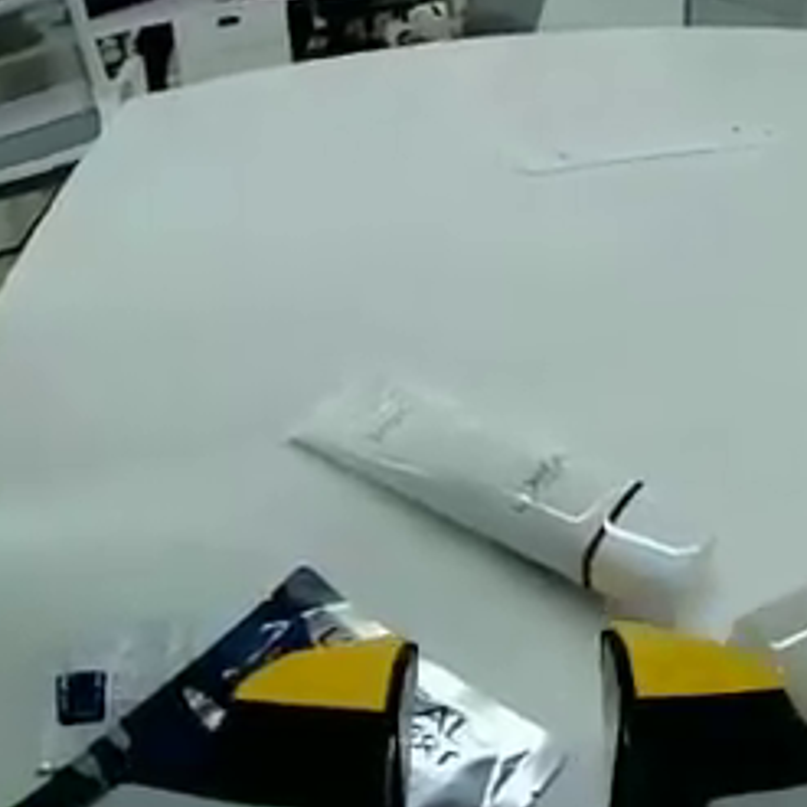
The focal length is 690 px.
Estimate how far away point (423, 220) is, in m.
0.494
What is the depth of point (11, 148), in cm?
151.3
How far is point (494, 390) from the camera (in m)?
0.334
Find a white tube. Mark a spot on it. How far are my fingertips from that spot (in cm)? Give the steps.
Where the fingertips would meet: at (469, 588), depth ≈ 12.4 cm
White tube: at (596, 530), depth ≈ 22.6 cm
Ahead = object depth - fingertip depth = 22.6 - 12.4 = 10.2 cm
Right of the fingertips ≈ 4.1 cm
Down from the fingertips ≈ 2.1 cm
Straight-line distance = √(ahead² + right² + down²) = √(10.2² + 4.1² + 2.1²) = 11.2 cm
